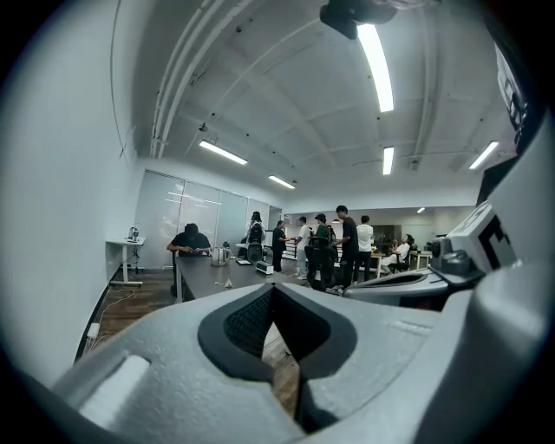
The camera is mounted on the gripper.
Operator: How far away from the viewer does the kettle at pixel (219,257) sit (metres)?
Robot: 1.295
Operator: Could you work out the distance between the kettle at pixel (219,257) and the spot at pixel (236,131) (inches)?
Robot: 133.3
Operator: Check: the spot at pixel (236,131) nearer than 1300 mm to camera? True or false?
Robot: false
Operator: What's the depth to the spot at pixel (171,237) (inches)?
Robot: 112.6
